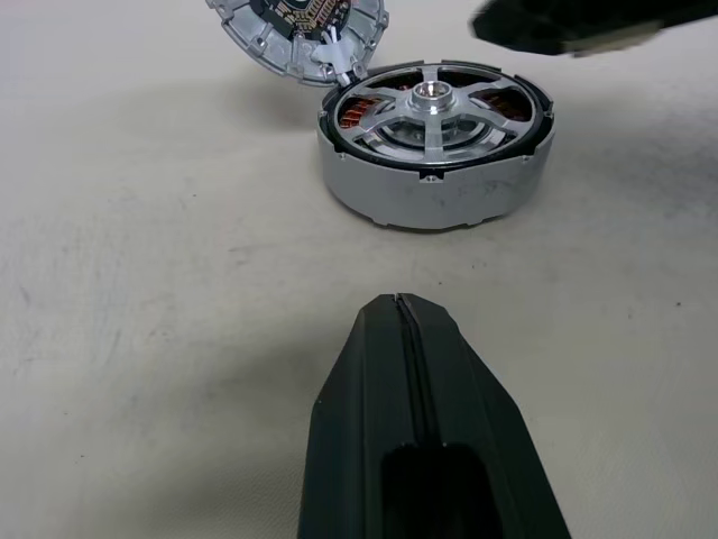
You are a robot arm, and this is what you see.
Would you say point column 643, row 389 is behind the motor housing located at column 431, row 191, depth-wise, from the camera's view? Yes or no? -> no
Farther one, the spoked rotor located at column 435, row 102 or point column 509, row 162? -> the spoked rotor located at column 435, row 102
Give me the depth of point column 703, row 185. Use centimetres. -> 17.3 centimetres
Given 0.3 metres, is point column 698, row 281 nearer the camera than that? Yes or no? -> yes
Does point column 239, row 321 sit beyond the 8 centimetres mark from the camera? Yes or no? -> yes
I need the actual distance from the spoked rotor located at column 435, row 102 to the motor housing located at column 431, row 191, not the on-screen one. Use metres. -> 0.049 metres
